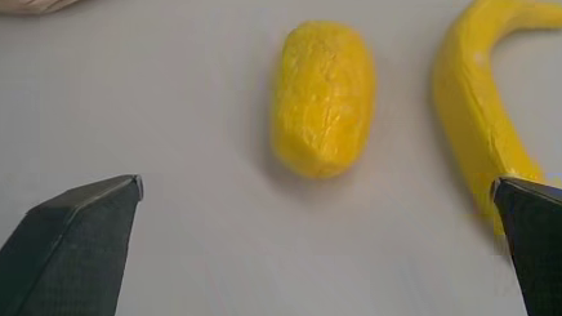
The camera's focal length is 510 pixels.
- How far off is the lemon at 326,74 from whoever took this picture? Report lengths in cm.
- 21.3 centimetres
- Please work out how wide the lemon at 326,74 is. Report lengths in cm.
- 4.4 centimetres
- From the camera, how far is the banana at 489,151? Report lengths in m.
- 0.206 metres
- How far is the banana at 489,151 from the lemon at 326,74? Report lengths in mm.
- 73 millimetres
